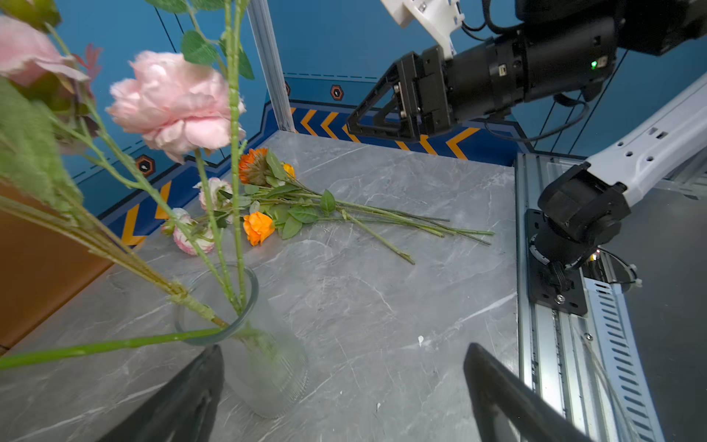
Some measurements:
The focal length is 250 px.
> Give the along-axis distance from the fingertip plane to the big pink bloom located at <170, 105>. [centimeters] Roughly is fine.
10 centimeters
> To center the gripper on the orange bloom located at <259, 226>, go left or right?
left
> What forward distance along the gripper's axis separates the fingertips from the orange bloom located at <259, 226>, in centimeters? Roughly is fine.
36 centimeters
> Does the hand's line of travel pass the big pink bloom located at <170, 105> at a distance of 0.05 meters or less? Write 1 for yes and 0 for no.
0
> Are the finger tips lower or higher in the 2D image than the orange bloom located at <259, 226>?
lower
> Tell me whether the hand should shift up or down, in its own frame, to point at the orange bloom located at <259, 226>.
down
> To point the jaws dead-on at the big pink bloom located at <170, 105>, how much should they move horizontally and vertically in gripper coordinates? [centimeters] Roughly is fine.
left 10 centimeters, then up 8 centimeters
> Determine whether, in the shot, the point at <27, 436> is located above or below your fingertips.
below
